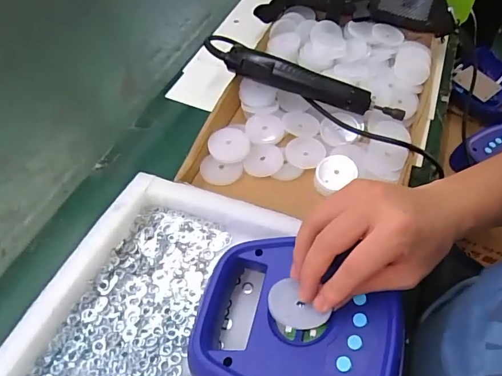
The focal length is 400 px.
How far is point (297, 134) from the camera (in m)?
0.526
